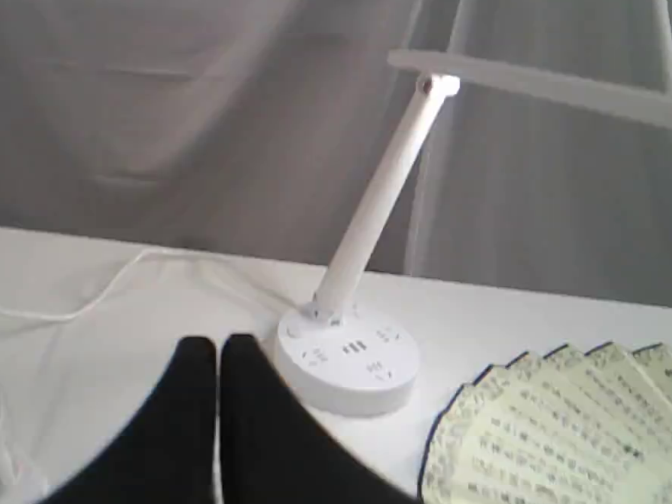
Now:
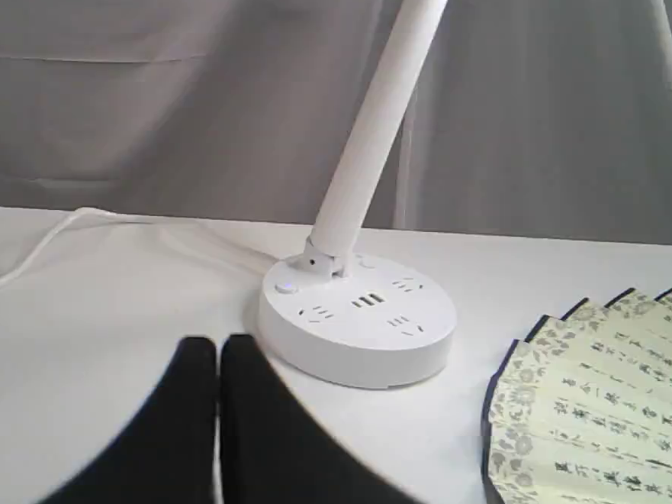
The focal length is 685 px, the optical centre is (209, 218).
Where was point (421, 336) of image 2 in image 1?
[389, 380]
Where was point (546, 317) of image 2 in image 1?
[492, 365]
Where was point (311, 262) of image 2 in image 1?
[315, 313]
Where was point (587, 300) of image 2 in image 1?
[527, 353]
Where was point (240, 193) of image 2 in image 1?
[271, 197]
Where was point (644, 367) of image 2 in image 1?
[555, 413]
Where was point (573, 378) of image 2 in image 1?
[499, 418]
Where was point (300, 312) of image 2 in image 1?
[303, 354]
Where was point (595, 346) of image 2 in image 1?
[523, 392]
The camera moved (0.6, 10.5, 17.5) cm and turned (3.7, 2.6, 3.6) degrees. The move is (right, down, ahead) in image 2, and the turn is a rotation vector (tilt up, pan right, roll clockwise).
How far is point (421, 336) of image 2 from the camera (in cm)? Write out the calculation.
Match in image 1: (389, 380)
Lens distortion: small
Corrected for the turn = (389, 380) rotated by (-3.7, -2.6, -3.6) degrees = (370, 415)
Shift in y = 415 - 336 = 79 px
Pixels from centre = 415 - 218 = 197 px
Depth = (focal length * move down - pixels from centre * move ahead) / shift = (685 * 10.5 - 197 * 17.5) / 79 = (7192.5 - 3447.5) / 79 = 3745 / 79 = 47.4 cm
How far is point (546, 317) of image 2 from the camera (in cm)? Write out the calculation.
Match in image 1: (492, 365)
Lens distortion: small
Corrected for the turn = (492, 365) rotated by (-3.7, -2.6, -3.6) degrees = (470, 392)
Shift in x = 470 - 546 = -76 px
Pixels from centre = 470 - 209 = 261 px
Depth = (focal length * move right - pixels from centre * move ahead) / shift = (685 * 0.6 - 261 * 17.5) / (-76) = (411 - 4567.5) / (-76) = -4156.5 / (-76) = 54.7 cm
